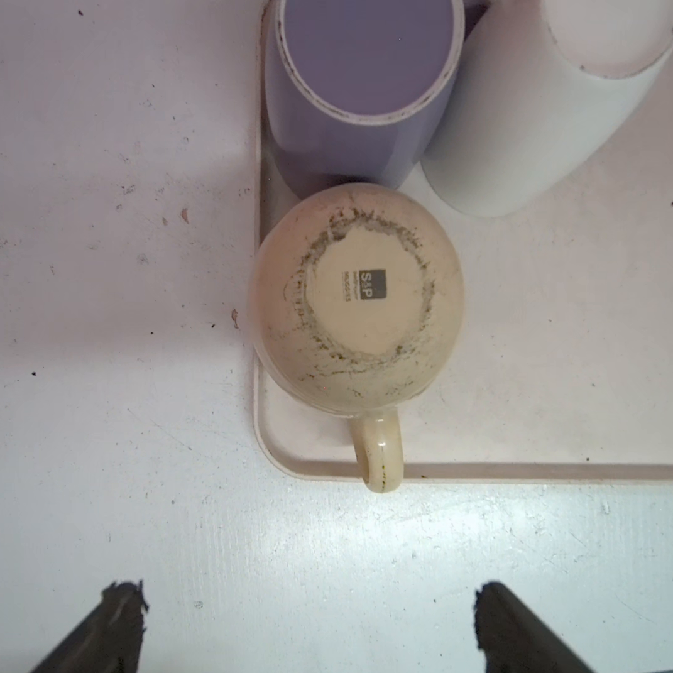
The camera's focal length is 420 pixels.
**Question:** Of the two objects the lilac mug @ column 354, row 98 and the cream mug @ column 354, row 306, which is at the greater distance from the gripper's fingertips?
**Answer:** the lilac mug

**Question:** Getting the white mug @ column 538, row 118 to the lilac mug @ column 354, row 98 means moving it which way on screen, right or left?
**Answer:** left

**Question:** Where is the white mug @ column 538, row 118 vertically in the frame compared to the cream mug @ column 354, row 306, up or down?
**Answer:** up

